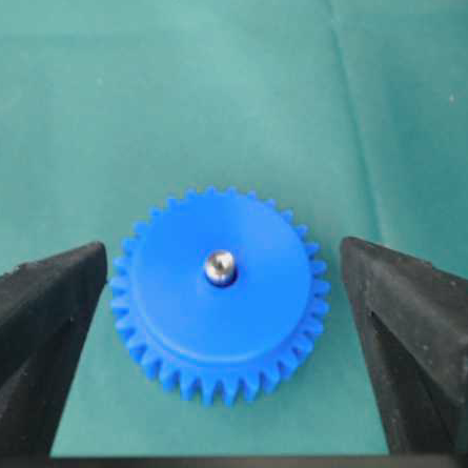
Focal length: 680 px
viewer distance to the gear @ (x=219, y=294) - 27 centimeters
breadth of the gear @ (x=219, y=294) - 9 centimeters
